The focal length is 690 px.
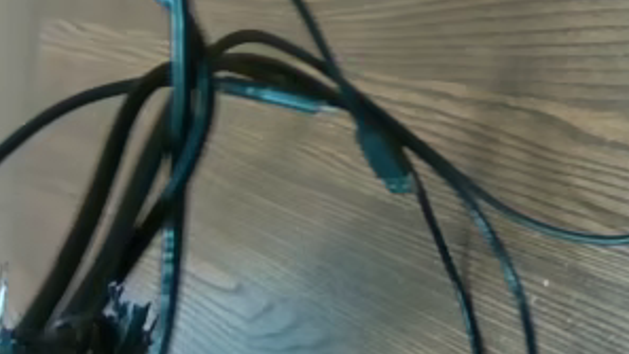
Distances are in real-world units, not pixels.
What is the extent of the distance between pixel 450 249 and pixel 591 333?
8.8 cm

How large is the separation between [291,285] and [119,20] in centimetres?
35.3

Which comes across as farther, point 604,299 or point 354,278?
point 354,278

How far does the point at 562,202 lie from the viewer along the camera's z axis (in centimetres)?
31.2

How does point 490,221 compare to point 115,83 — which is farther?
point 115,83

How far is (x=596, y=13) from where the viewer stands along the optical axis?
11.66 inches

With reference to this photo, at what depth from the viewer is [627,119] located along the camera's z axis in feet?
0.939

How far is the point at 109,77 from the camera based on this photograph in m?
0.697

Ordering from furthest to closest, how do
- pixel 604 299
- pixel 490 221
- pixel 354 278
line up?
pixel 354 278 > pixel 490 221 > pixel 604 299

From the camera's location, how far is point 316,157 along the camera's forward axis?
1.484 ft

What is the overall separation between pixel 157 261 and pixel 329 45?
0.265 m

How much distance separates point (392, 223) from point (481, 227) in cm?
6.5

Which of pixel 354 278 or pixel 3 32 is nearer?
pixel 354 278

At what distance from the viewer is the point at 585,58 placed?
302mm

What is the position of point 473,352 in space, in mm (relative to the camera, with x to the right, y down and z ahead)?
(82, 89, 353)

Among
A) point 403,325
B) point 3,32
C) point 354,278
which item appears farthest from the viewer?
point 3,32

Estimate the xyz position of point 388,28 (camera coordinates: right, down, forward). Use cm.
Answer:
(4.5, -8.8, 40.2)

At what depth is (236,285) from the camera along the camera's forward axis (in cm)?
52.2

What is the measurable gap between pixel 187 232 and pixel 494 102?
0.311m

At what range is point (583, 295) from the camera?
30.6 cm

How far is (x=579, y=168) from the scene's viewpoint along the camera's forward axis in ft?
1.001

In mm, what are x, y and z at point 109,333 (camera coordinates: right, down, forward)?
(-25, 19, 93)

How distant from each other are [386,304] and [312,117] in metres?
0.131
